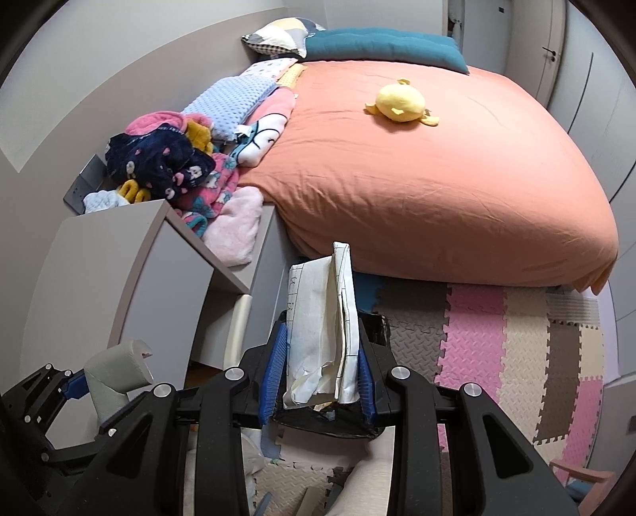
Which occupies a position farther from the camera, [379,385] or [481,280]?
[481,280]

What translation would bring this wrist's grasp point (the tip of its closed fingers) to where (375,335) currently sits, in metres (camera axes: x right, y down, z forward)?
(0.166, 0.166, 0.555)

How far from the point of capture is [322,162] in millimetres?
663

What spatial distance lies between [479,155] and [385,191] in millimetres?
392

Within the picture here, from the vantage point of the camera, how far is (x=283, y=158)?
685 mm

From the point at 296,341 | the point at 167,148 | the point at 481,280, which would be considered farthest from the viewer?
the point at 481,280

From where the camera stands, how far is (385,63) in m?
1.08

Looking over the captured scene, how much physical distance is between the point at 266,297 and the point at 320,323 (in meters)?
0.58

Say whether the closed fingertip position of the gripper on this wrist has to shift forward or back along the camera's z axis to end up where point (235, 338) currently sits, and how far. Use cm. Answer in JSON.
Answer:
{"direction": "forward", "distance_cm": 37.5}

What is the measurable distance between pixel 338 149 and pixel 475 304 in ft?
2.60

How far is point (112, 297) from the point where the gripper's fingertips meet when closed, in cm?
26.6

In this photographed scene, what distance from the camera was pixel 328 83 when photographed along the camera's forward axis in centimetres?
95.4

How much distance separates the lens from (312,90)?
0.93 metres

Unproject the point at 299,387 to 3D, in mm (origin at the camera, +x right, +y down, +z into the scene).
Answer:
(-8, 53, 98)

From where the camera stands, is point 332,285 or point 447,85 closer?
point 332,285

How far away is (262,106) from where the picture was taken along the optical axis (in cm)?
73.5

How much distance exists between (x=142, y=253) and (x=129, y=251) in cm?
2.3

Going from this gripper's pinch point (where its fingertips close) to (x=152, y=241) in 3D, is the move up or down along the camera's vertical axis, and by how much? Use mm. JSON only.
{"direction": "up", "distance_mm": 70}

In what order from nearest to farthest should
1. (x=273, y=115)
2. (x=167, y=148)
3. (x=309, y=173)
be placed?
(x=167, y=148) → (x=309, y=173) → (x=273, y=115)

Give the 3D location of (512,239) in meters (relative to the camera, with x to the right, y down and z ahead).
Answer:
(0.603, -0.083, 0.575)

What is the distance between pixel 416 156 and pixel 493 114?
0.62m

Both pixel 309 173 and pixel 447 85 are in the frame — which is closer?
pixel 309 173

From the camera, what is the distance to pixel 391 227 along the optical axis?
66.1 centimetres

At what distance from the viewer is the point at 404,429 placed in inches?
2.10

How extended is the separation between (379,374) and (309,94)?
116.9 cm

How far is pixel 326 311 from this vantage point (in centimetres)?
11.3

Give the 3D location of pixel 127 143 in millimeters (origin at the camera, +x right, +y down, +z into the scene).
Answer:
(-503, -324, 433)
